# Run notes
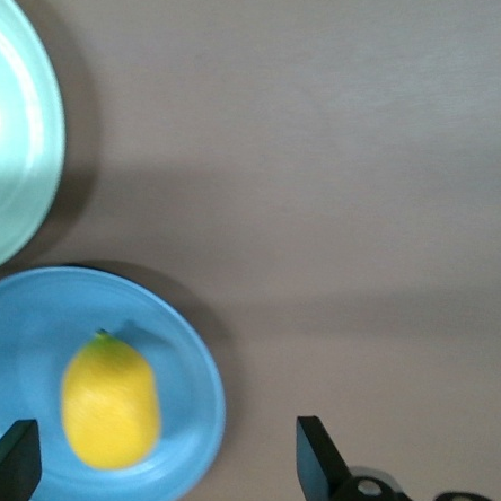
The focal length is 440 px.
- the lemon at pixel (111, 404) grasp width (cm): 5.9
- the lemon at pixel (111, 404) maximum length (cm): 8.5
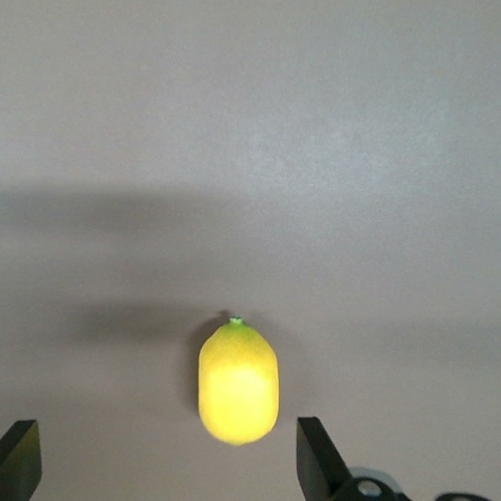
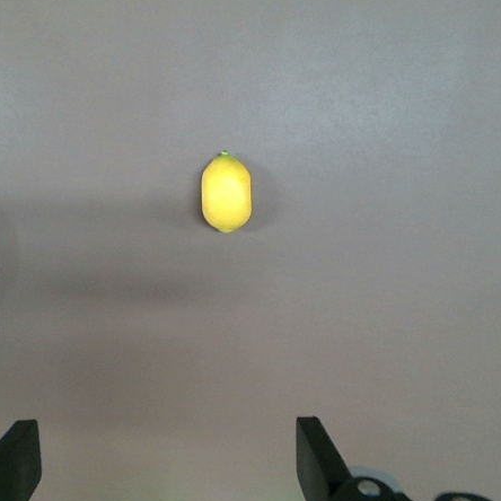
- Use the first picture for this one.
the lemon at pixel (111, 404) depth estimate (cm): 26.3
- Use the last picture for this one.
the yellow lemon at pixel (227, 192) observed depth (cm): 47.2
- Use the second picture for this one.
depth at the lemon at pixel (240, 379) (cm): 28.0
